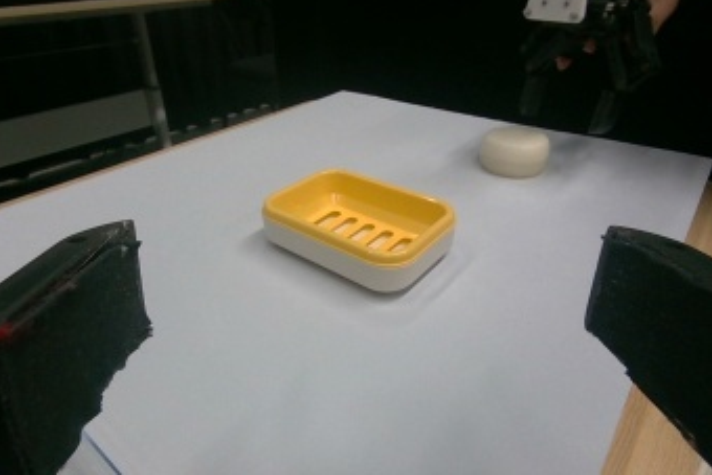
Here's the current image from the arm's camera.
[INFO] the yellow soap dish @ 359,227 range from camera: 36.6 centimetres
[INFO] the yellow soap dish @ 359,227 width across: 13.7 centimetres
